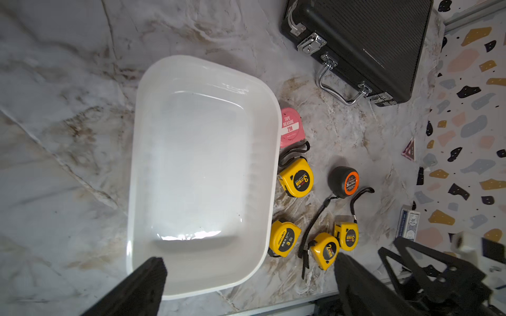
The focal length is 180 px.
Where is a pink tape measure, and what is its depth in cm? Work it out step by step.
Pixel: (292, 129)
Edge pixels: (292, 143), (293, 109)
Size in pixels = √((293 − 292)² + (143 − 109)²) = 34 px
Physical size ≈ 5.3 cm
Distance from the camera = focal length × physical size / size in pixels = 180 × 5.3 / 34 = 28.1 cm
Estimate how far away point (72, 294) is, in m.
0.207
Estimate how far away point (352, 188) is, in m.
0.352
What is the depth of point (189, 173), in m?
0.248
